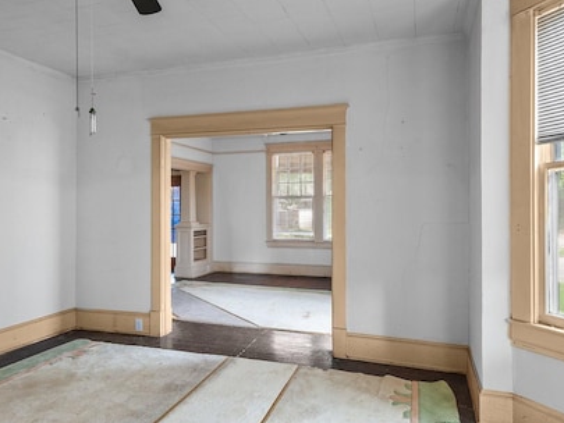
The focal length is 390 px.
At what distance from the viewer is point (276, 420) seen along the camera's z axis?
2472 mm

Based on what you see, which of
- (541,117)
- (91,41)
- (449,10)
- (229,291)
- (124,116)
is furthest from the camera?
(229,291)

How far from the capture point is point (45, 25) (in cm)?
314

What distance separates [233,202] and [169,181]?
3854 millimetres

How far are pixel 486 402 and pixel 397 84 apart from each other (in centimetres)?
250

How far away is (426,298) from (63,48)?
3.90 m

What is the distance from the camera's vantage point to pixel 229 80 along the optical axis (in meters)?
3.92

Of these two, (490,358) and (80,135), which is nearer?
(490,358)

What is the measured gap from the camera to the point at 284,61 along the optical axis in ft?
12.2

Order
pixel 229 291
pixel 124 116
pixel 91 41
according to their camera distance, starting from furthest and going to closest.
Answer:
pixel 229 291
pixel 124 116
pixel 91 41

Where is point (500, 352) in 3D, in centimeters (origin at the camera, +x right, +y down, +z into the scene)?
(135, 87, 240)

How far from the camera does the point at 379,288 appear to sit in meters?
3.45

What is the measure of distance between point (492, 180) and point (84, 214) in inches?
160

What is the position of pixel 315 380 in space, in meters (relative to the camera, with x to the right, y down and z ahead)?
(0.26, 1.31, 3.05)

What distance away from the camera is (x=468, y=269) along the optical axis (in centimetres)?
319

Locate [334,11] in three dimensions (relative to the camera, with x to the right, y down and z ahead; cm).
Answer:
(39, -148, 289)

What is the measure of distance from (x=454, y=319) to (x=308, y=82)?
2.44 metres

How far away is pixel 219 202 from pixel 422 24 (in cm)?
584

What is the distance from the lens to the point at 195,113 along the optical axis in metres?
4.06

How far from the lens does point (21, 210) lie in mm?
3907

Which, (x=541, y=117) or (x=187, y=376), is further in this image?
(x=187, y=376)

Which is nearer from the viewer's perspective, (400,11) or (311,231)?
(400,11)

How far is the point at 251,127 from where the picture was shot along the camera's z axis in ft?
12.6
